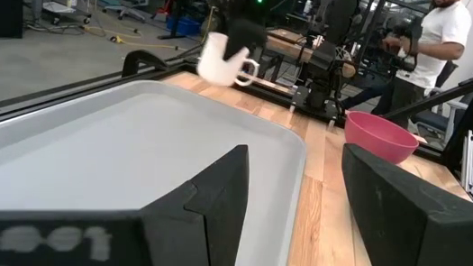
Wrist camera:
Does the tray seen at (96,153) lie left or right of the jaws?
left
How much reach is still needed along the approach axis to get level with the tray seen at (96,153) in inches? Leave out the unit.
9.1
